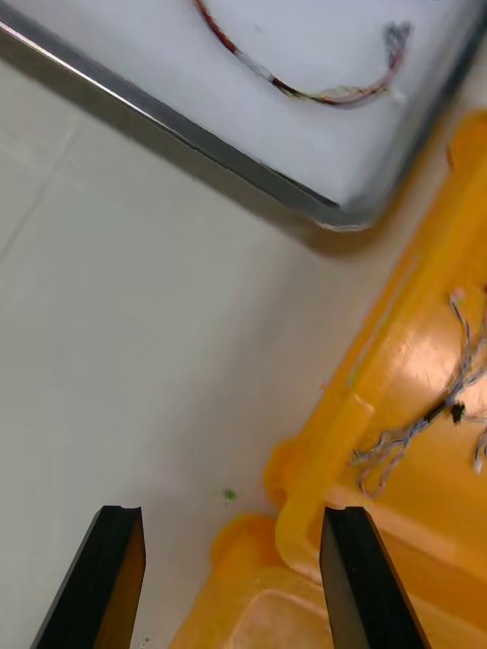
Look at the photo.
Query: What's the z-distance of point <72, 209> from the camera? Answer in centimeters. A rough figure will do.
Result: around 24 cm
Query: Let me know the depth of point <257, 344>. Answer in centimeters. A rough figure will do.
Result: around 26 cm
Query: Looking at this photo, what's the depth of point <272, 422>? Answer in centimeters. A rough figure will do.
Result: around 26 cm
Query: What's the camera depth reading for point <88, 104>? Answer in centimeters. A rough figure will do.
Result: around 23 cm
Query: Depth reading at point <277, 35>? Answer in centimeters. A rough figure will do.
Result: around 24 cm
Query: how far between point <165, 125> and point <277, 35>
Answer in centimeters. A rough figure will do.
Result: around 9 cm
